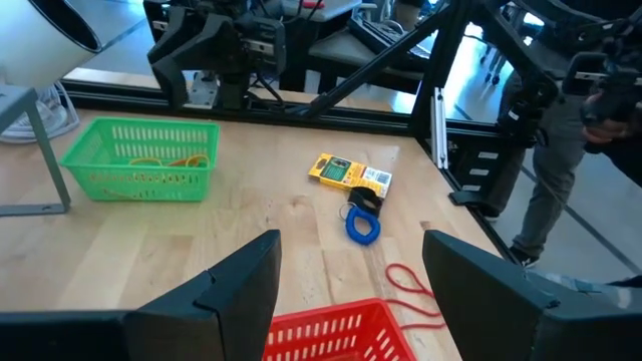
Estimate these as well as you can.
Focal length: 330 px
The green basket near (118, 140) has a depth from the camera of 16.8 inches.
Measured against the claw, the green basket near (118, 140) lies left.
